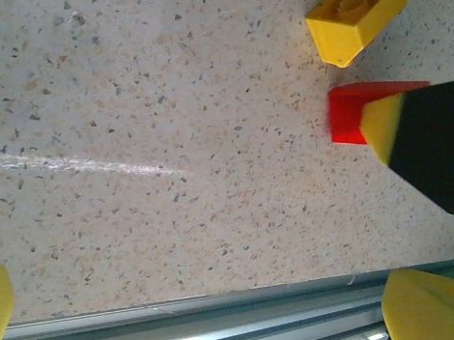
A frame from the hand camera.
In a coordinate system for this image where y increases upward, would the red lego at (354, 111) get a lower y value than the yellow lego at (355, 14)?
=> yes
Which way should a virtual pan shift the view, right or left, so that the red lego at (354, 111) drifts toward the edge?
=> left
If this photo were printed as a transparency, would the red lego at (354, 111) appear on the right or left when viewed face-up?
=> right
